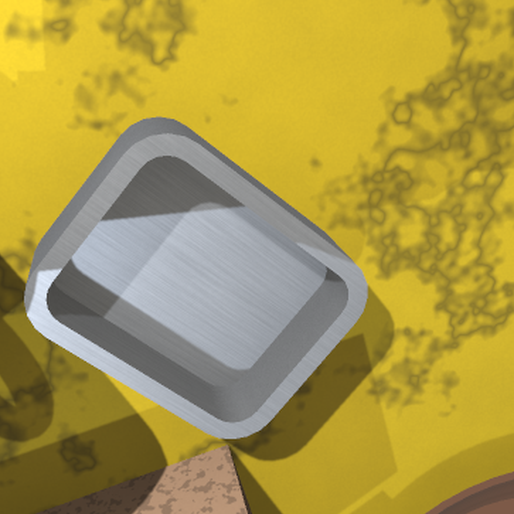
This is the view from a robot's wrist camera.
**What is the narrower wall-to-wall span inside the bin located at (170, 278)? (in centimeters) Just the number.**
5.0

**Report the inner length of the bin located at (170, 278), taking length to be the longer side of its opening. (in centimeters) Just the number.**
6.5

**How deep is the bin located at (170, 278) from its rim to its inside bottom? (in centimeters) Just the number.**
1.7

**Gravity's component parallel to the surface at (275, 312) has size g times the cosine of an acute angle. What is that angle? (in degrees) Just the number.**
90

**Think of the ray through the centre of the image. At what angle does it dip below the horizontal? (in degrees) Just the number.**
65

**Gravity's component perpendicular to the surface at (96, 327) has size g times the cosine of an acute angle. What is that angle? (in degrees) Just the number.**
90

